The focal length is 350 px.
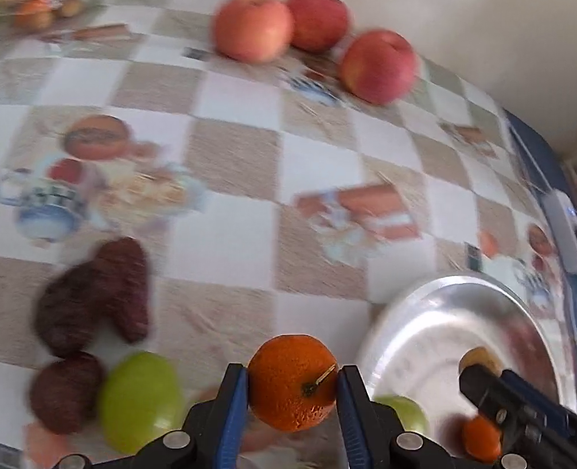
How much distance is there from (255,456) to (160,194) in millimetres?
159

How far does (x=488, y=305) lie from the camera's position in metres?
0.235

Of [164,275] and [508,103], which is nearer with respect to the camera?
[164,275]

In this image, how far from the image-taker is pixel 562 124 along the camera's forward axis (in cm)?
49.1

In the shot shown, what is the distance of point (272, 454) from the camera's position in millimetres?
159

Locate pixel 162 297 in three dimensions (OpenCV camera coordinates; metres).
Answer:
(-0.068, 0.032, 0.179)

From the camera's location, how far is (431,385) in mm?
209

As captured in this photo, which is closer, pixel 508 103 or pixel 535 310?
pixel 535 310

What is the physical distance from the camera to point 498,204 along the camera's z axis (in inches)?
12.46

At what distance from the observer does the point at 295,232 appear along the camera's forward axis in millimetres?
224

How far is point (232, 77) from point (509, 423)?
0.970 feet

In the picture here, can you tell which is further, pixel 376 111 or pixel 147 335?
pixel 376 111

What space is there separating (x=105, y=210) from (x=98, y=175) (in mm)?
26

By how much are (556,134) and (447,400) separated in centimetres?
59.6

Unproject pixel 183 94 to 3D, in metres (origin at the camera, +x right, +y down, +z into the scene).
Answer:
(-0.078, -0.107, 0.244)

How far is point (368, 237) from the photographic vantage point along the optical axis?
9.51 inches

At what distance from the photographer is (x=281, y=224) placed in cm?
22.3
